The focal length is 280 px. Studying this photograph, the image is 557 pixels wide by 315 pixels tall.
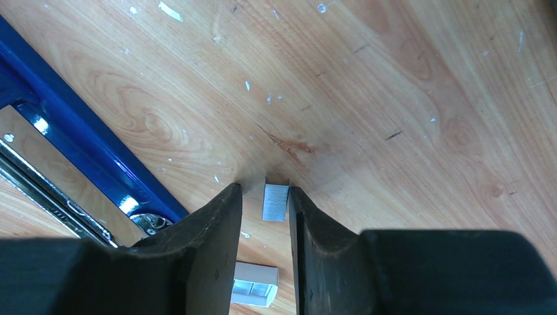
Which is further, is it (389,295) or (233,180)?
(233,180)

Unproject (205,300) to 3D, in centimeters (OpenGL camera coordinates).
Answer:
(-1.9, -4.1, -7.8)

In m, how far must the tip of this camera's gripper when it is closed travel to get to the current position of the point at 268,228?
0.032

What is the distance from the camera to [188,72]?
0.113 m

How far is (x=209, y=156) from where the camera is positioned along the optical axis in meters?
0.138

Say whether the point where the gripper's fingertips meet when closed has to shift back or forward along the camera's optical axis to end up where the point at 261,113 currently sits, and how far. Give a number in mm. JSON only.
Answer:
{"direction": "back", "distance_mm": 26}

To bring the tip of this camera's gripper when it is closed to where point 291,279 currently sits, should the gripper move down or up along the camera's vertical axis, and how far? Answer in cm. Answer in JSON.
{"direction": "down", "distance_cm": 7.1}

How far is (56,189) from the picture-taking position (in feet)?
0.380

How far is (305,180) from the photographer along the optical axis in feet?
0.478

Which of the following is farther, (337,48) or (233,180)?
(233,180)

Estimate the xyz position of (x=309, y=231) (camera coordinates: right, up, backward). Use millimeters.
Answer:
(10, -22, -83)

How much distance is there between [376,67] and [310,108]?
0.100 feet

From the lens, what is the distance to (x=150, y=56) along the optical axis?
0.359 ft

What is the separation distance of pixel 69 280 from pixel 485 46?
0.450 ft

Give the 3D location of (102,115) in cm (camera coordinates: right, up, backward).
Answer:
(-7.8, 1.8, -12.6)

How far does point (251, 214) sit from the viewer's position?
161 millimetres

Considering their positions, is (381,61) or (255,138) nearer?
(381,61)

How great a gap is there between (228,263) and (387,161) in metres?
0.088

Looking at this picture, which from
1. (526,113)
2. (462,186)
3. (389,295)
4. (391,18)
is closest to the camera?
(389,295)

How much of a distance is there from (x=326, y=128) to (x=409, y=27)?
0.050 metres

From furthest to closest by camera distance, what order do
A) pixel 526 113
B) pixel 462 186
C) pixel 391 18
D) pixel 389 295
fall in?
pixel 462 186 → pixel 526 113 → pixel 391 18 → pixel 389 295

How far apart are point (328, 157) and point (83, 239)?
0.373 ft

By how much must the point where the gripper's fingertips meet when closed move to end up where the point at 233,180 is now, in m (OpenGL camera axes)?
(-0.016, 0.005, 0.003)

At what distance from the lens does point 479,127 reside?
0.410ft

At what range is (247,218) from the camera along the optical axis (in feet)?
0.537

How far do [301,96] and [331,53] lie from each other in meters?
0.021

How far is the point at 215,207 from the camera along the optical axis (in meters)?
0.109
